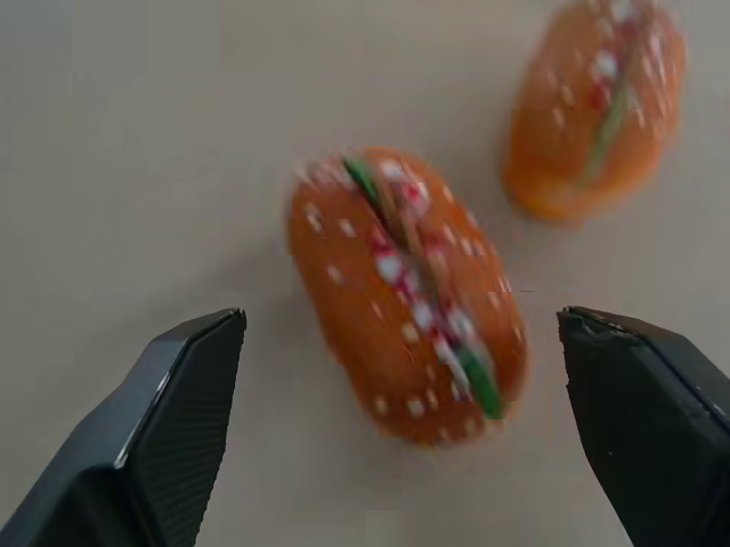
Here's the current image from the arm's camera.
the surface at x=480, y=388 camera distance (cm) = 9.8
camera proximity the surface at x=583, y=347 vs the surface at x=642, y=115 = surface at x=583, y=347
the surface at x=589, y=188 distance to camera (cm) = 13.1
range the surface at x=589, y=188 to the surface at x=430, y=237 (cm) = 6.4
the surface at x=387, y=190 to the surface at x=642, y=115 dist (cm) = 7.8
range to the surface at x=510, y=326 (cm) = 10.2
